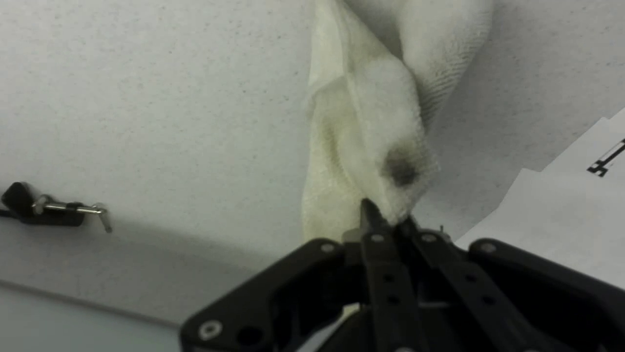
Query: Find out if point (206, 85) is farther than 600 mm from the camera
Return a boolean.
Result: false
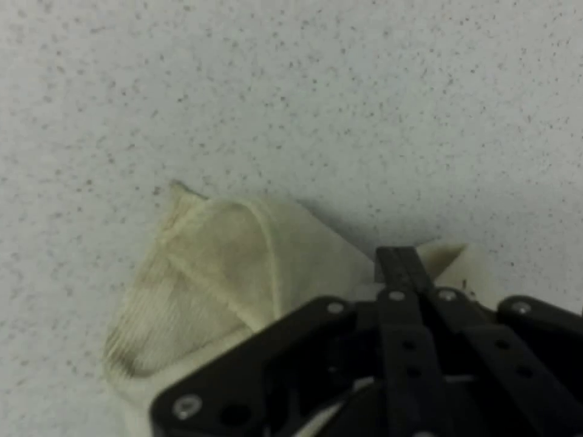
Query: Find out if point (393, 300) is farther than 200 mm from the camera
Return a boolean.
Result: false
